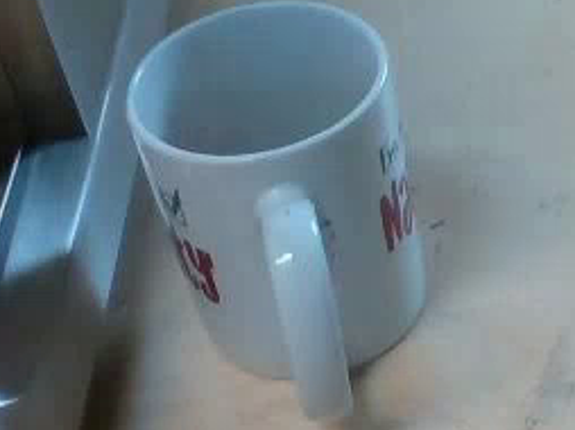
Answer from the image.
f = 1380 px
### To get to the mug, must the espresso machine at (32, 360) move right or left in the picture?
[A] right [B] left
[A]

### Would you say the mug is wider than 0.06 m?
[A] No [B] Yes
[B]

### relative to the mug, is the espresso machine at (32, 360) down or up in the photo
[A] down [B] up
[A]

